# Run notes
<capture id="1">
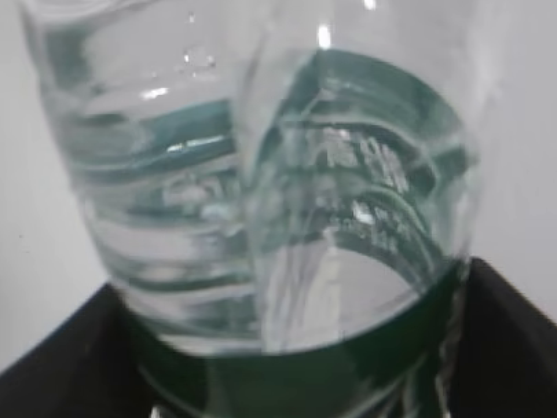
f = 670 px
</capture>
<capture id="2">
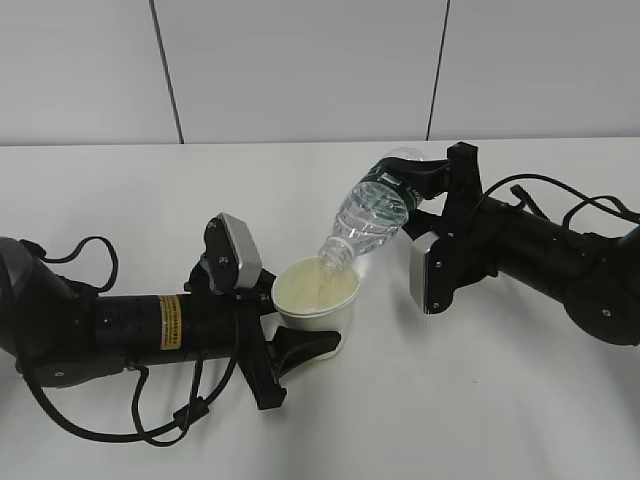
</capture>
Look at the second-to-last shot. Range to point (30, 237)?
From the lens, point (30, 237) is about 265 mm away.
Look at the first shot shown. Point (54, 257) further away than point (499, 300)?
Yes
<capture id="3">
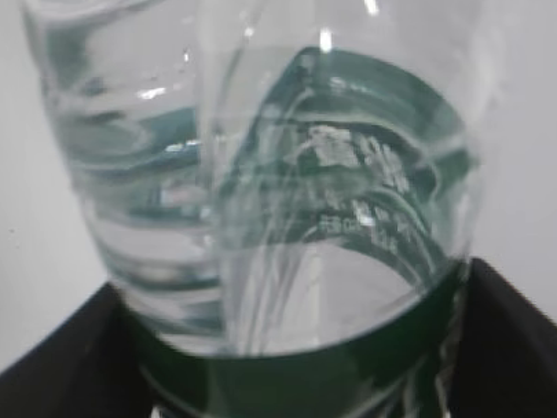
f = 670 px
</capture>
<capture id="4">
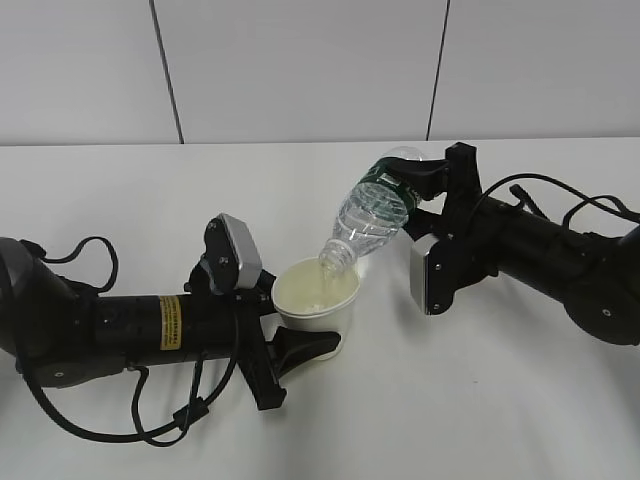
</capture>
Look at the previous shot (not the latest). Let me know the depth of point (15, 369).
Measured from the camera, point (15, 369) is 87 mm away.
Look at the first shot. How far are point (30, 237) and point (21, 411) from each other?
The distance of point (30, 237) from point (21, 411) is about 198 mm.
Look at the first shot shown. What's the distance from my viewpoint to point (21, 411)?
The picture puts point (21, 411) at a depth of 78 mm.
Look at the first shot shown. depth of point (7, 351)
From the look of it, point (7, 351) is 250 mm from the camera.
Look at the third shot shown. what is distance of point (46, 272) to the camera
Seen from the camera, point (46, 272) lies at a depth of 286 mm.
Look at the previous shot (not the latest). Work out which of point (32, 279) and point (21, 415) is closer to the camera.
Comparing how far point (32, 279) and point (21, 415) are from the camera, the nearer is point (21, 415).
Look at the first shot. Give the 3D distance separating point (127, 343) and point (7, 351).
The distance of point (127, 343) from point (7, 351) is about 174 mm.
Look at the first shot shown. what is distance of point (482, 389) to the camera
Looking through the camera, point (482, 389) is about 93 mm away.
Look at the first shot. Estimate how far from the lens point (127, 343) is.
Measured from the camera, point (127, 343) is 97 mm away.
